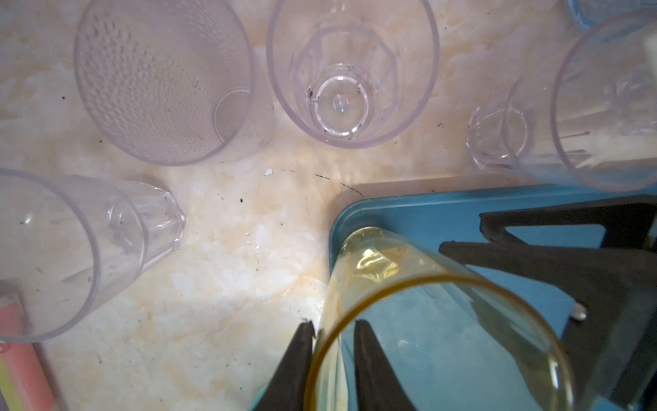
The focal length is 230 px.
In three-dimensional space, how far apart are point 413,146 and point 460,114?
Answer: The actual distance between point 413,146 and point 460,114 is close to 5 centimetres.
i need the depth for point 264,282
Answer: From where the picture was taken, point 264,282 is about 21 centimetres away.
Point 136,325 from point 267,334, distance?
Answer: The 3D distance between point 136,325 and point 267,334 comes to 12 centimetres.
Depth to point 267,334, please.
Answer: The z-distance from the camera to point 267,334 is 22 centimetres.
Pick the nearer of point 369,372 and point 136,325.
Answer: Comparing how far point 369,372 and point 136,325 are from the camera, the nearer is point 369,372.
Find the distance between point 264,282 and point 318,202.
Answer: A straight line from point 264,282 to point 318,202 would be 9 centimetres long.
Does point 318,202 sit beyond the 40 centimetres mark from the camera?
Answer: no
